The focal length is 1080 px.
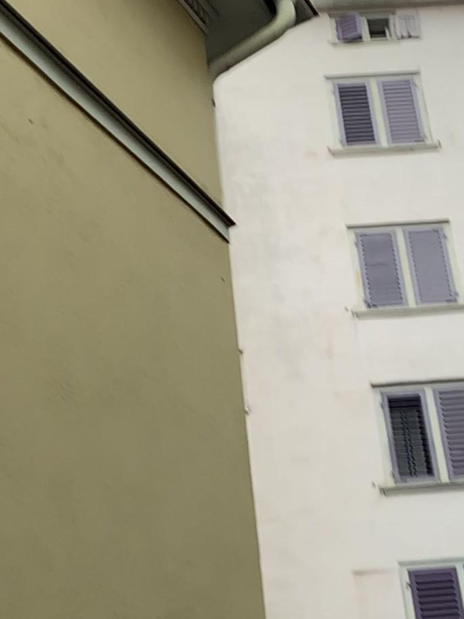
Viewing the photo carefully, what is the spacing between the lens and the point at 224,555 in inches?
178

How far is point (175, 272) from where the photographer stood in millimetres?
4941

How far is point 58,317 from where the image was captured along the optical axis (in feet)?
12.8

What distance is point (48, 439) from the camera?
3616 millimetres

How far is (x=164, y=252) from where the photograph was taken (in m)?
4.91

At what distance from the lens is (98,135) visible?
4.62m

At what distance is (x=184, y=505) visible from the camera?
4339 mm
